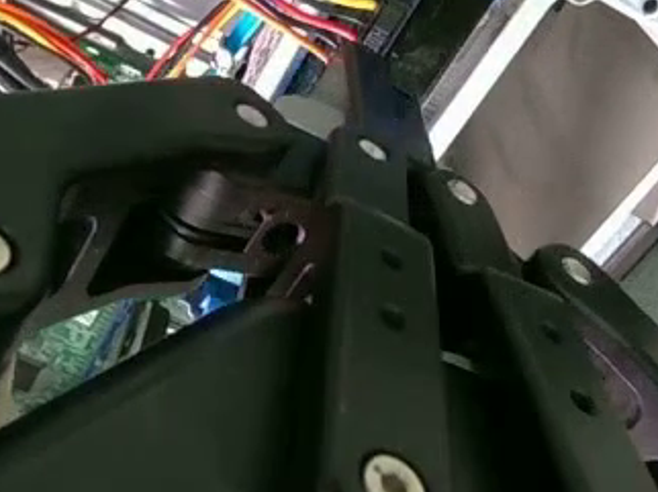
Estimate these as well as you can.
* **true distance the spot at x=84, y=301 to the spot at x=397, y=429:** 5 cm
* **the spot at x=272, y=321 distance from viewpoint:** 9 cm
* **nearer to lens (the disk located at x=436, y=33 / the spot at x=182, y=135):** The spot at x=182, y=135
* **which farther the spot at x=84, y=301 or the spot at x=421, y=366:** The spot at x=84, y=301
* **distance from camera to the spot at x=524, y=141:** 28 cm
